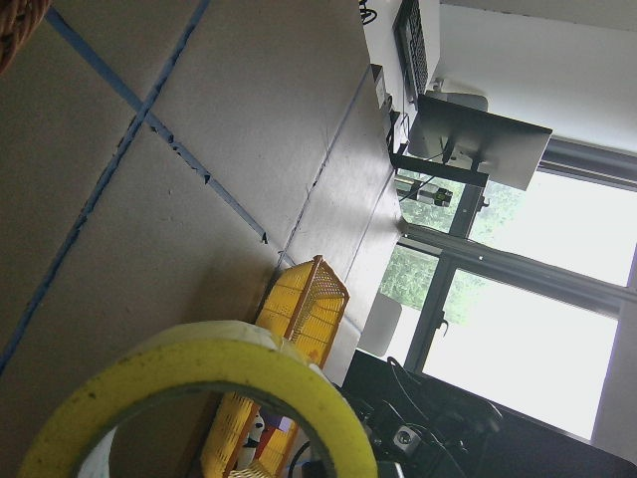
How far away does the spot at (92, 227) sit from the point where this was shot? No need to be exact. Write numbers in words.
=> thirty-seven centimetres
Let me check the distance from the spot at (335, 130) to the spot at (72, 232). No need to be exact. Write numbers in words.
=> forty-six centimetres
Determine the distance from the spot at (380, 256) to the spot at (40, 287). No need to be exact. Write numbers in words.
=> eighty-four centimetres
